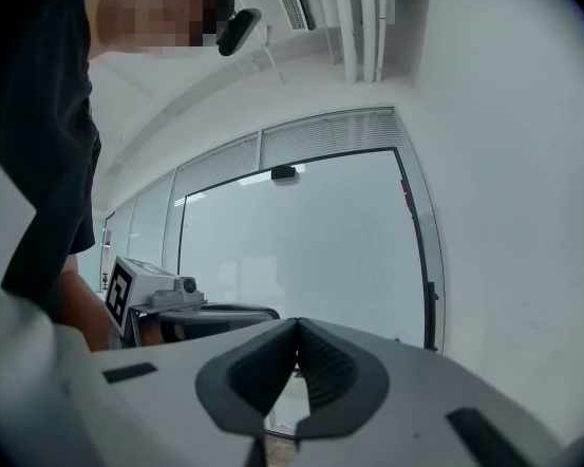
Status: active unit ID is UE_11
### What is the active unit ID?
UE_11

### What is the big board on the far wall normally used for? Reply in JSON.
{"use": "writing and drawing with markers"}

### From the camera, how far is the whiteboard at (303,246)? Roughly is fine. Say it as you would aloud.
Sixty-four centimetres

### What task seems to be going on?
Unclear; the gripper isn't visibly holding anything.

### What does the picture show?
A wide-angle view past dark gripper jaws shows a white room with a large whiteboard and a person in dark clothing at the left, next to a device with a black-and-white square marker.

